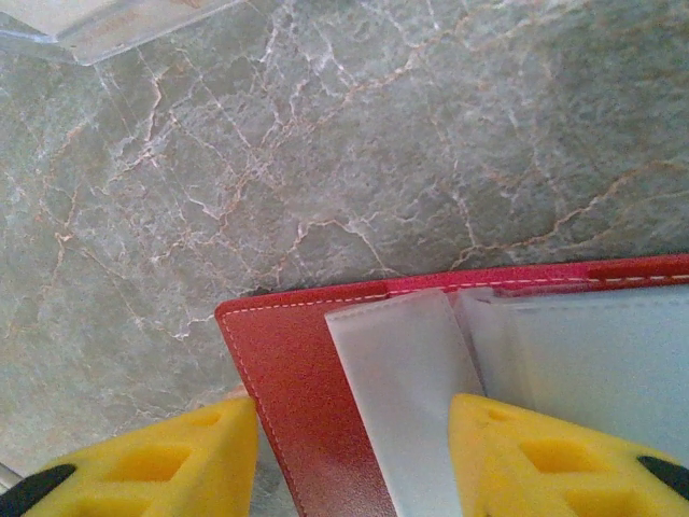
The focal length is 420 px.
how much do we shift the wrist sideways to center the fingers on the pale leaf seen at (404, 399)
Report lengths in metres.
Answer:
Right 0.012 metres.
